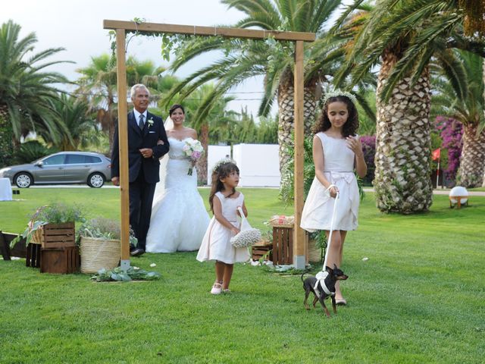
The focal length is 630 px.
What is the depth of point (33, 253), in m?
7.707
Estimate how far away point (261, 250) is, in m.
8.039
